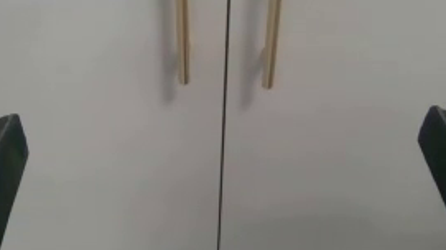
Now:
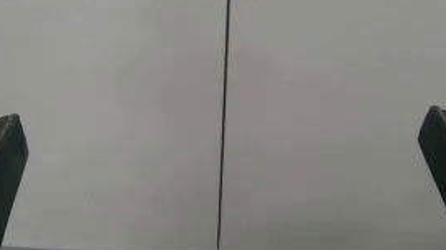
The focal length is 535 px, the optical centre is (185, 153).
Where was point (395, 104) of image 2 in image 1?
[370, 191]
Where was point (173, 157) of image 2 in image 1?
[176, 228]
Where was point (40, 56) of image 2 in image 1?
[60, 150]
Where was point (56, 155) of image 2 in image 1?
[73, 225]
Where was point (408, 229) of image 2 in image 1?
out of view
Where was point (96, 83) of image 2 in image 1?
[109, 171]
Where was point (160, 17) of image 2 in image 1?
[165, 123]
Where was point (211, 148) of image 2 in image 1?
[210, 222]
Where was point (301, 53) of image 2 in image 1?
[288, 152]
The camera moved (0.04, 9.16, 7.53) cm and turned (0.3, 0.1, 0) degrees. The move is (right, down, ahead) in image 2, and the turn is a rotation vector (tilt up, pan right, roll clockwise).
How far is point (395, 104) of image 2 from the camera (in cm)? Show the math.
Match in image 1: (370, 191)
Lens distortion: small
Without the rotation = (370, 191) rotated by (-0.3, -0.1, 0) degrees = (369, 194)
Disparity in y = 194 - 104 = 90 px
Pixels from centre = 194 - 153 = 41 px
Depth = (focal length * move down - pixels from centre * move ahead) / disparity = (535 * 9.16 - 41 * 7.53) / 90 = (4900.6 - 308.73) / 90 = 4591.87 / 90 = 51.0 cm
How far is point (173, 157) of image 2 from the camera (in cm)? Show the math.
Match in image 1: (176, 228)
Lens distortion: small
Without the rotation = (176, 228) rotated by (-0.3, -0.1, 0) degrees = (175, 231)
Disparity in y = 231 - 157 = 74 px
Pixels from centre = 231 - 153 = 78 px
Depth = (focal length * move down - pixels from centre * move ahead) / disparity = (535 * 9.16 - 78 * 7.53) / 74 = (4900.6 - 587.34) / 74 = 4313.26 / 74 = 58.3 cm
